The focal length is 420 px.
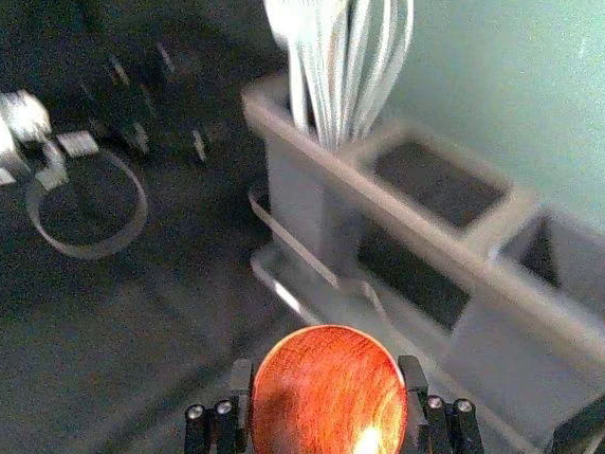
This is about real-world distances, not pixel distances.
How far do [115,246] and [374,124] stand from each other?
0.841 feet

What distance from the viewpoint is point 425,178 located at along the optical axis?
0.203m

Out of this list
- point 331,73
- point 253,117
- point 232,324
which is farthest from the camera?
point 232,324

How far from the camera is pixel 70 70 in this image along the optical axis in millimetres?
605

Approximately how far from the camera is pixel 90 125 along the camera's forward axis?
0.308 meters

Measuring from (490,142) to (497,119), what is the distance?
5.0cm

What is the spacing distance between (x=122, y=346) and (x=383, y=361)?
0.735ft

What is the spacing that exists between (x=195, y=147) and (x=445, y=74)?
2.024 feet

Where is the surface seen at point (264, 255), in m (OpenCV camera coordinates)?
(-0.032, 0.024, 0.351)

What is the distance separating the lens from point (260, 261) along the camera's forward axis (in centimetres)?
34.6

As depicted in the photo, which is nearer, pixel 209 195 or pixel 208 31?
pixel 209 195

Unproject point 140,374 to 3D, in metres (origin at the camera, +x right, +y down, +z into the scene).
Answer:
(-0.114, 0.103, 0.291)

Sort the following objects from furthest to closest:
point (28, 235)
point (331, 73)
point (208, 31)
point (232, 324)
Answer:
point (208, 31) > point (28, 235) > point (232, 324) > point (331, 73)

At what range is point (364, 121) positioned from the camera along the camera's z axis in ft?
0.743

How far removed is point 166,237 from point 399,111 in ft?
2.210

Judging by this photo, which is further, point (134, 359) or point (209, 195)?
point (209, 195)

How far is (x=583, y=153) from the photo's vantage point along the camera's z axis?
0.673m

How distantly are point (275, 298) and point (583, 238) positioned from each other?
0.219m

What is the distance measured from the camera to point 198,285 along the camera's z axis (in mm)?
343

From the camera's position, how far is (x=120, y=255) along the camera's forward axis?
35.7 centimetres

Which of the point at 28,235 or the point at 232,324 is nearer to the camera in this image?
the point at 232,324

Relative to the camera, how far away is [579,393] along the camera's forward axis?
6.50 inches

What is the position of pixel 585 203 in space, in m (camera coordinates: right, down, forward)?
(0.486, -0.040, 0.715)
